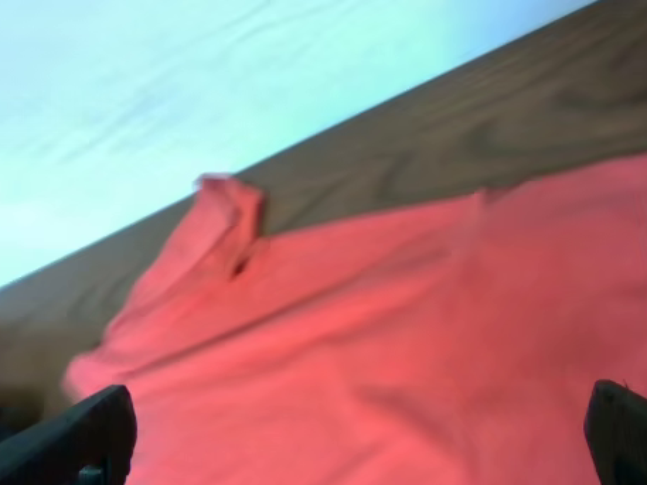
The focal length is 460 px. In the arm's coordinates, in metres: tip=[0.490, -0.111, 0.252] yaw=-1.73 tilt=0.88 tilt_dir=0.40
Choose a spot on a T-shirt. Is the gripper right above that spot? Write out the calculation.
T-shirt: pixel (358, 359)
Where the gripper would land: (569, 397)
Offset right in the image ≈ -0.167 m
Offset up in the image ≈ 0.029 m
Image right, in the arm's axes = (cos(yaw), sin(yaw)) = (cos(-1.73), sin(-1.73)) = (-0.159, -0.987)
Image up, in the arm's axes = (-sin(yaw), cos(yaw)) = (0.987, -0.159)
Move = offset right × image right + offset up × image up = -0.167 × (-0.159, -0.987) + 0.029 × (0.987, -0.159) = (0.055, 0.160) m
New position = tip + move = (0.490, -0.111) + (0.055, 0.160) = (0.545, 0.049) m
Distance to move = √(0.055² + 0.160²) = 0.169 m
Lined up (within 0.02 m)? 0.169 ≥ 0.02, so no
